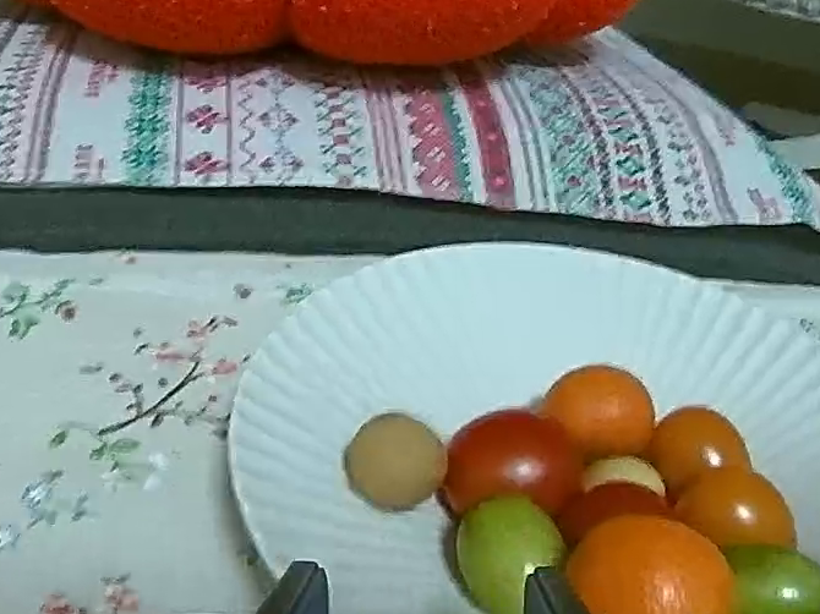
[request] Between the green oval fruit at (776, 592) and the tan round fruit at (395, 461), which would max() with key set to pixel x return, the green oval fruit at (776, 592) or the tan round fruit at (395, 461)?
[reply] the green oval fruit
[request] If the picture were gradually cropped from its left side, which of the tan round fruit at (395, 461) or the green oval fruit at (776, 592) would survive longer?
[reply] the green oval fruit
